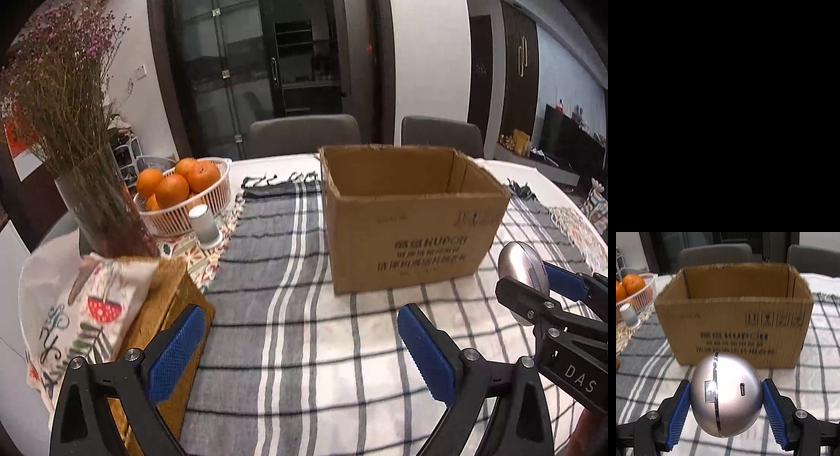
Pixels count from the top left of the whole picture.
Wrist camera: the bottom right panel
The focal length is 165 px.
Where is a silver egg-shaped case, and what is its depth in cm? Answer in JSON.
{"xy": [726, 398], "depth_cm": 10.0}
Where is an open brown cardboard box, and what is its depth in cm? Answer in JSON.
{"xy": [736, 327], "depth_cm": 23.3}
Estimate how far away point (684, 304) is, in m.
0.216
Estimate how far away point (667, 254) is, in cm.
155.8
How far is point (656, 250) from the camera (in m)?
1.522
